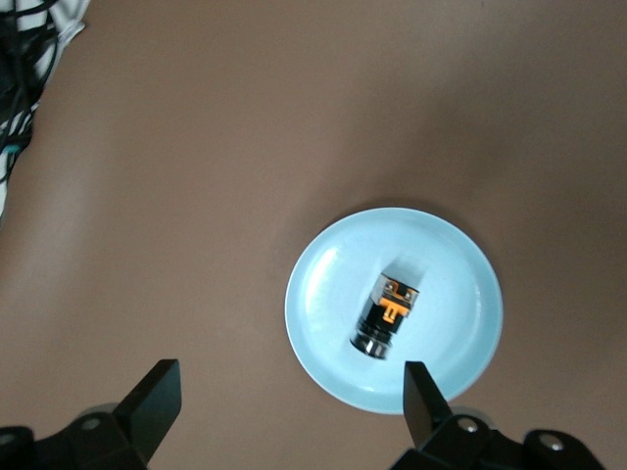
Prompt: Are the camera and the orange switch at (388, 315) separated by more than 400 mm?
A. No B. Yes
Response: A

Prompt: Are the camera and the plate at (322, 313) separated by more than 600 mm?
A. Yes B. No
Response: B

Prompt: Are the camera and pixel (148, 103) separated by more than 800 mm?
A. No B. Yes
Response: A

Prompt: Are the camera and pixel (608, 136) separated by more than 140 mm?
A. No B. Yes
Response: B

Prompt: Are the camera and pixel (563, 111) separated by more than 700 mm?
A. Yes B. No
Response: B

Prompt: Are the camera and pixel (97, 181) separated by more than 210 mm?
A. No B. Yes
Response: B

